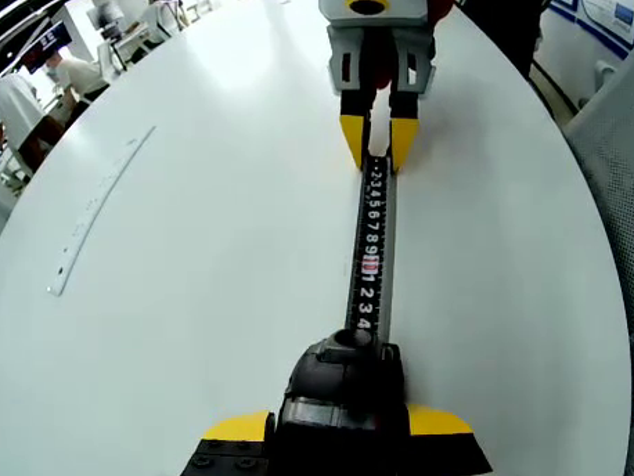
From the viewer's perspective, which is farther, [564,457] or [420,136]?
[420,136]

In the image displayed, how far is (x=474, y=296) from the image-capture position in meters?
0.161

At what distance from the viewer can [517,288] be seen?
0.510ft

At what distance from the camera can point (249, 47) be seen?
0.530 metres

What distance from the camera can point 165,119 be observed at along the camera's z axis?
0.414 meters

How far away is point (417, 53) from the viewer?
186 millimetres

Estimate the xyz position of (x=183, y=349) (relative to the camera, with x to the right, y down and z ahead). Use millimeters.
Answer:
(-98, 77, 186)

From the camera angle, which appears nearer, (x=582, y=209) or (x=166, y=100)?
(x=582, y=209)

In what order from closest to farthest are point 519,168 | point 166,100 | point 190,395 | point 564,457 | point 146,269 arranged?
point 564,457 → point 190,395 → point 519,168 → point 146,269 → point 166,100

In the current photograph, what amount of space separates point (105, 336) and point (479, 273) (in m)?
0.312

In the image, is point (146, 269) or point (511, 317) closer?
point (511, 317)

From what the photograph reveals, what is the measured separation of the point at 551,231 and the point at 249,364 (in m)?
0.235

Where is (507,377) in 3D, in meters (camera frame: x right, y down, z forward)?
(0.109, 0.079, 0.129)

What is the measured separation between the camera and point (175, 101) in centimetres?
45.1

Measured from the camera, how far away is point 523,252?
16.7 cm

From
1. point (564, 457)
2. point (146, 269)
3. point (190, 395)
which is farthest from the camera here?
point (146, 269)

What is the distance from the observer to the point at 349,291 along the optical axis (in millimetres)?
181

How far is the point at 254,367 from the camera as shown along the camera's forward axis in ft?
0.554

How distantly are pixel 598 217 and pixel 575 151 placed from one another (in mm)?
115

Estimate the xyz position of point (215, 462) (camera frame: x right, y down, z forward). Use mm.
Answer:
(-32, 64, 64)

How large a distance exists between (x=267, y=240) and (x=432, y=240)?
0.119 meters

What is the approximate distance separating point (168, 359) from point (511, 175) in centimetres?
30.9

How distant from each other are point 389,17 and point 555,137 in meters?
0.210
